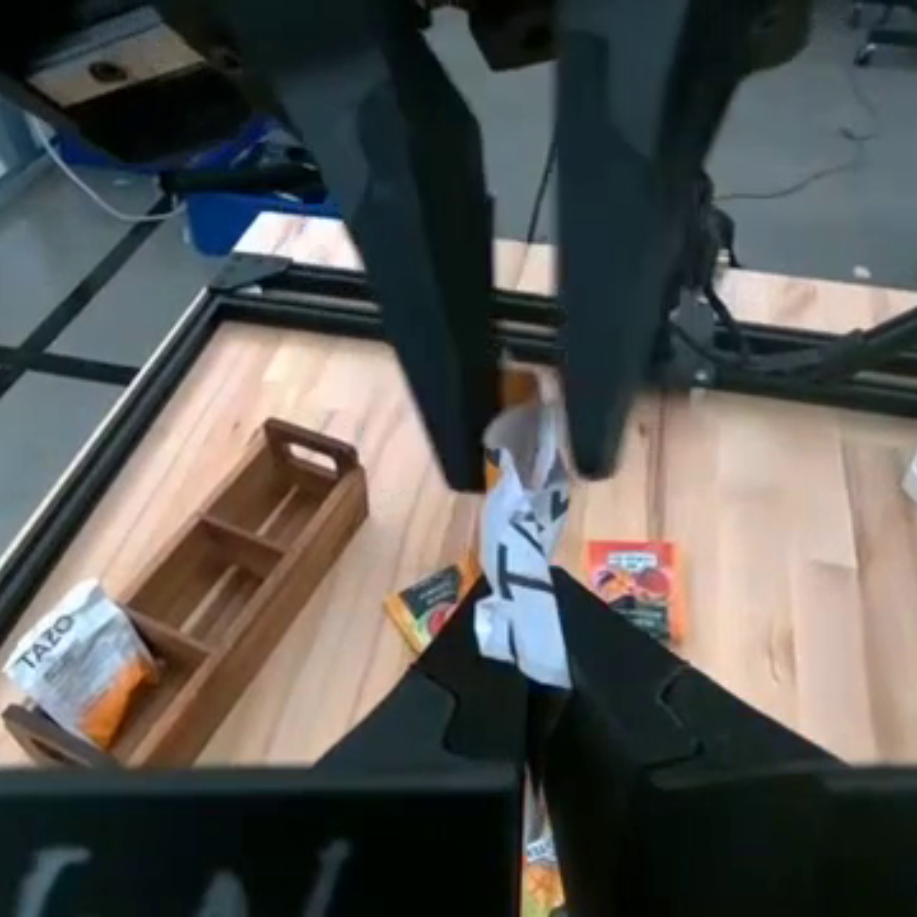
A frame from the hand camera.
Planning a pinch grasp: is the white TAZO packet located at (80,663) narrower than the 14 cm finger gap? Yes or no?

yes

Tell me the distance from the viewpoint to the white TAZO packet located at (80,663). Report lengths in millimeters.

It's about 427 mm away.

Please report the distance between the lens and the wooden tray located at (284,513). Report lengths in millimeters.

It's about 577 mm away.

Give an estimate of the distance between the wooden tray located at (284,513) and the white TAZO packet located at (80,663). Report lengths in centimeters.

Straight line: 18.2 cm.

